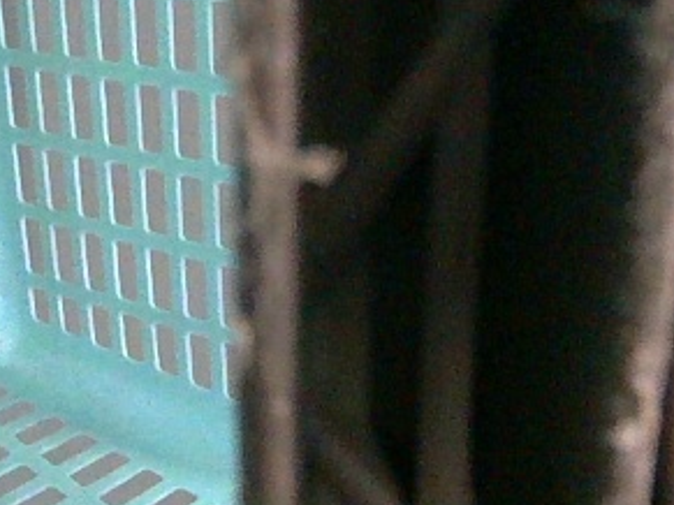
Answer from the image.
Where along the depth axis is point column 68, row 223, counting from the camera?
around 32.1 cm
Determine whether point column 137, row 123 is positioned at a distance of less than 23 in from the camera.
yes
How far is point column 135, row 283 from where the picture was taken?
around 31.2 cm
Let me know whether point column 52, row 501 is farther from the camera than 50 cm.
no
